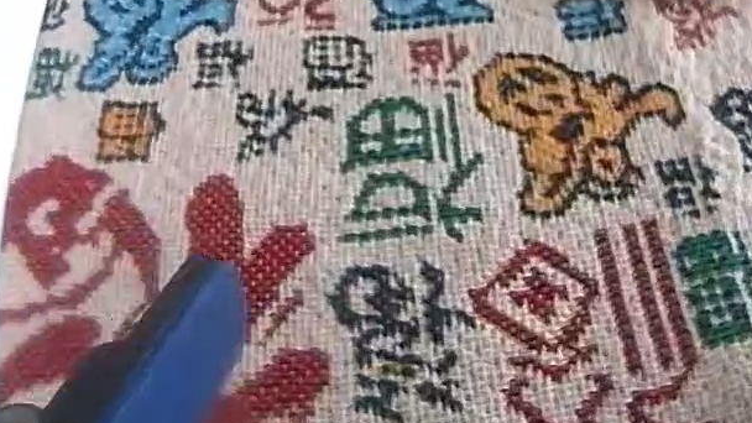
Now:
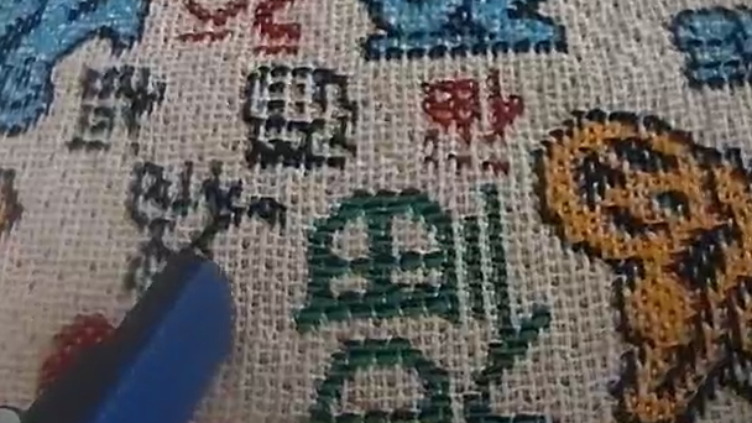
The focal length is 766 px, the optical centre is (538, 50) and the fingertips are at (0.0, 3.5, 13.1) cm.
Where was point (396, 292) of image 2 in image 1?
[398, 149]
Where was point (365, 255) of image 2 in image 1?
[380, 131]
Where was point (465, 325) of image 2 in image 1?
[436, 163]
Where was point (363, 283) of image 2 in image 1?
[379, 145]
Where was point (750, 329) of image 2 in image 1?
[598, 164]
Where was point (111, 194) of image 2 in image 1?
[226, 110]
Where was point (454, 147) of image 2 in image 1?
[429, 75]
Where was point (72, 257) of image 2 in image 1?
[203, 146]
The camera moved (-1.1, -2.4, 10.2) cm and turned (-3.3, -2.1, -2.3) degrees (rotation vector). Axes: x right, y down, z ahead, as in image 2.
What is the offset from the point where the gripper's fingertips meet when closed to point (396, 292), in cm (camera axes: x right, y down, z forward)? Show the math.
Same point in image 1: (398, 149)
Lens distortion: small
Corrected for the turn = (398, 149) rotated by (3.3, 2.1, 2.3) degrees = (425, 99)
Parallax in y = 99 − 292 = -193 px
Pixels from centre = 99 − 50 = 49 px
Depth = (focal length × move down − pixels from centre × move ahead) / parallax = (766 × (-2.4) − 49 × 10.2) / (-193) = (-1838.4 − 499.8) / (-193) = -2338.2 / (-193) = 12.1 cm
Right of the camera ≈ -2.4 cm
Down from the camera ≈ 4.0 cm
Offset = (right, down, depth) − fingertips = (-2.4, 4.0, 12.1) − (0.0, 3.5, 13.1) = (-2.4, 0.5, -1.0) cm
Would closing now pinch that exact spot? maybe
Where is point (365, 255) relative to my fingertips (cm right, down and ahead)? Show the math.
Same point in image 1: (380, 131)
Lens distortion: small
Corrected for the turn = (380, 131) rotated by (3.3, 2.1, 2.3) degrees = (407, 80)
Parallax in y = 80 − 255 = -175 px
Pixels from centre = 80 − 50 = 30 px
Depth = (focal length × move down − pixels from centre × move ahead) / parallax = (766 × (-2.4) − 30 × 10.2) / (-175) = (-1838.4 − 306) / (-175) = -2144.4 / (-175) = 12.3 cm
Right of the camera ≈ -2.9 cm
Down from the camera ≈ 3.4 cm
Offset = (right, down, depth) − fingertips = (-2.9, 3.4, 12.3) − (0.0, 3.5, 13.1) = (-2.9, -0.1, -0.8) cm
Would closing now pinch that exact spot? maybe
